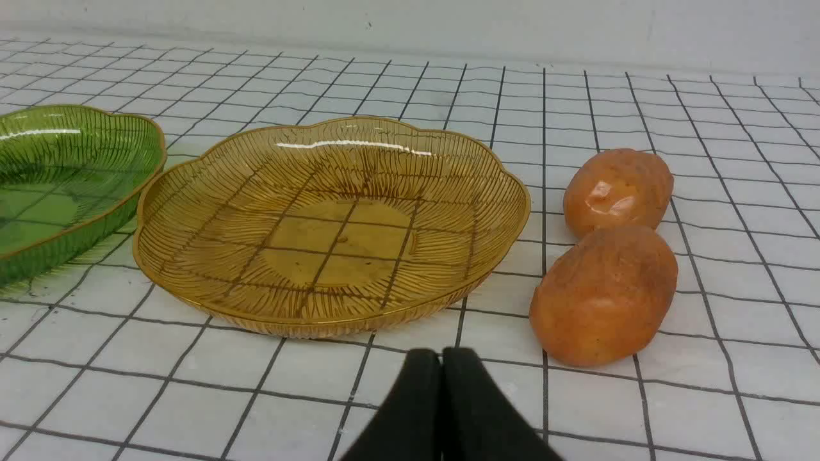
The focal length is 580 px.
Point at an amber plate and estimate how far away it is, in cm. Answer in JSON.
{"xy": [193, 192], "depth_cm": 43.3}
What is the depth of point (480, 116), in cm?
60.8
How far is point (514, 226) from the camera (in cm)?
37.2
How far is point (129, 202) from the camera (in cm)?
40.0
